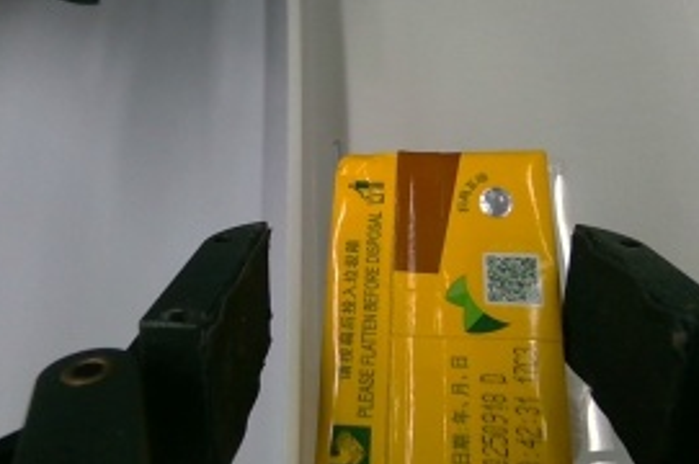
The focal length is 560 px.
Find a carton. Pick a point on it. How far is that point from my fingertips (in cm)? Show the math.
Where the fingertips would meet: at (407, 254), depth ≈ 11.2 cm
Carton: at (450, 326), depth ≈ 9.3 cm
Forward = object depth - fingertip depth = 9.3 - 11.2 = -1.9 cm
Right of the fingertips ≈ 0.6 cm
Down from the fingertips ≈ 1.1 cm
Total distance = √(forward² + right² + down²) = √((-1.9)² + 0.6² + 1.1²) = 2.3 cm
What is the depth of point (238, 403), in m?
0.08
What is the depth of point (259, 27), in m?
0.26
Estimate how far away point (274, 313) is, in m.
0.21
